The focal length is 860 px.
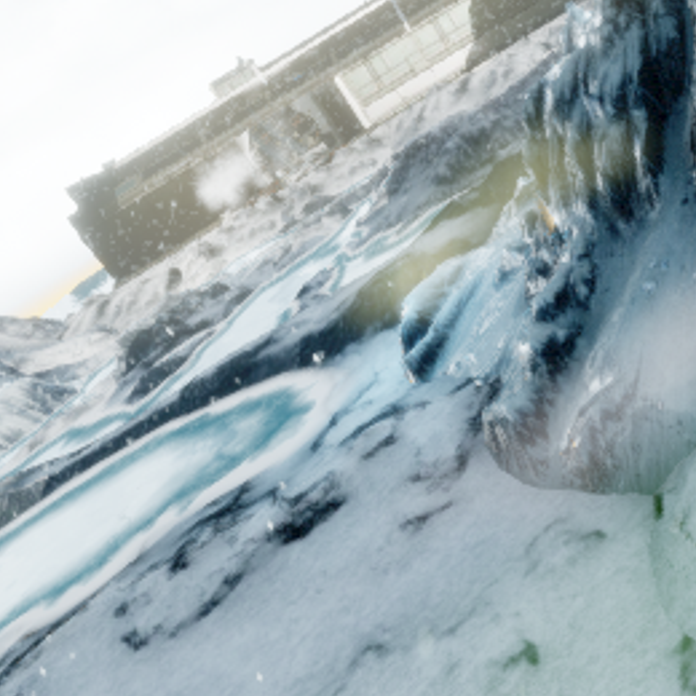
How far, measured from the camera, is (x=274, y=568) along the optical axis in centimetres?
1072

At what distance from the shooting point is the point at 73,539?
18438mm

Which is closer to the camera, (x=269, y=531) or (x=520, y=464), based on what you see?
(x=520, y=464)

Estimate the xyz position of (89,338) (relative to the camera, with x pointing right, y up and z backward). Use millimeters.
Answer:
(-9547, 507, -36396)

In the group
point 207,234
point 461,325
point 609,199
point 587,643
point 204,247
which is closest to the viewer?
point 587,643

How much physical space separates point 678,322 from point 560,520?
220cm

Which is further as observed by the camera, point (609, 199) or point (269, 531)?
point (269, 531)

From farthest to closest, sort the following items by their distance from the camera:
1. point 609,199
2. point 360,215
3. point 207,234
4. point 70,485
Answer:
point 207,234, point 360,215, point 70,485, point 609,199

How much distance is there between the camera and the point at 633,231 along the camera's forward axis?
8.04 metres

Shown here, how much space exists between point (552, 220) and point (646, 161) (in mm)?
1825

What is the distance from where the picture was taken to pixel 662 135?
25.6 feet

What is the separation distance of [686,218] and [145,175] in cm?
4449

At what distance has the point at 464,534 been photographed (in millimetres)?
8866

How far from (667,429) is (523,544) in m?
1.85

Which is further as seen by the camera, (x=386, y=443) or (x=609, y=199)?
(x=386, y=443)

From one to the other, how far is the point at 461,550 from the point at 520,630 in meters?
1.74

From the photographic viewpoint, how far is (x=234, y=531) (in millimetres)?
11962

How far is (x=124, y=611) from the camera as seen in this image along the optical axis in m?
12.3

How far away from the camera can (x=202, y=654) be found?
10.3 m

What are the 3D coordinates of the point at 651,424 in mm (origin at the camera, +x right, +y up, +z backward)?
(2674, -672, -7194)

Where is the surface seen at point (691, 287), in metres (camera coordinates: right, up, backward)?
(3.02, 0.53, -7.07)

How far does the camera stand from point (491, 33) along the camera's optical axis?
125 feet

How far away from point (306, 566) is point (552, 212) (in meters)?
4.93
